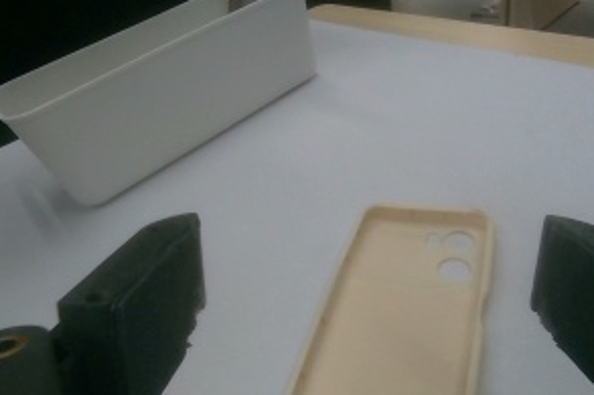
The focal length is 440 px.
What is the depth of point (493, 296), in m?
0.23
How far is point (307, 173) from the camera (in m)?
0.34
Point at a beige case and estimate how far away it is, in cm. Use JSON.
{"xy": [400, 319], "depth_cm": 22.8}
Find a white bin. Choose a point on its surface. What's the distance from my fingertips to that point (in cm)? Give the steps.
Where the fingertips would meet: at (362, 242), depth ~ 11.2 cm
White bin: at (163, 86), depth ~ 35.3 cm
Forward = object depth - fingertip depth = 35.3 - 11.2 = 24.1 cm
Right of the fingertips ~ -14.0 cm
Down from the fingertips ~ -10.8 cm
Straight-line distance = sqrt(forward**2 + right**2 + down**2) = sqrt(24.1**2 + (-14.0)**2 + (-10.8)**2) = 29.9 cm
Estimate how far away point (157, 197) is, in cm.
35.9
